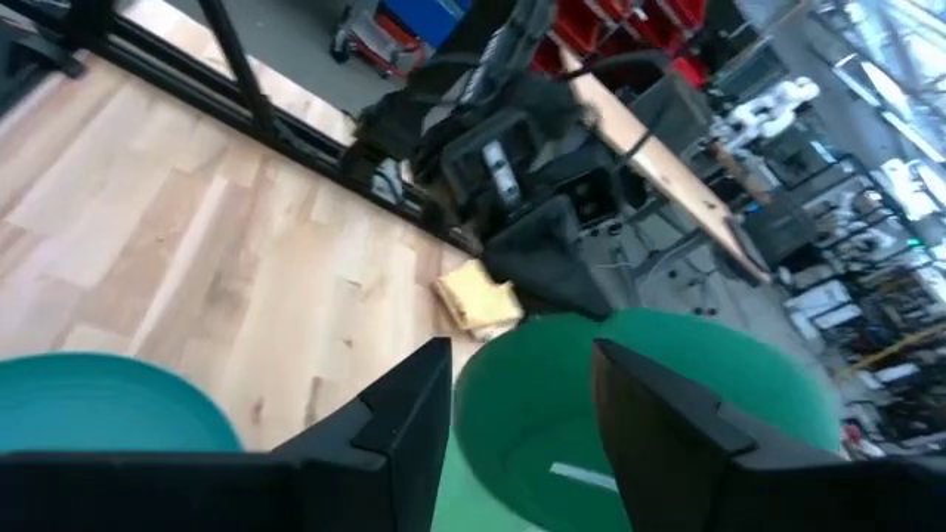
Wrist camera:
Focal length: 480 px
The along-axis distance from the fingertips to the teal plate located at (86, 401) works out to 23 cm.
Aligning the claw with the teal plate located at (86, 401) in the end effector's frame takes 33 cm to the left and 18 cm down.
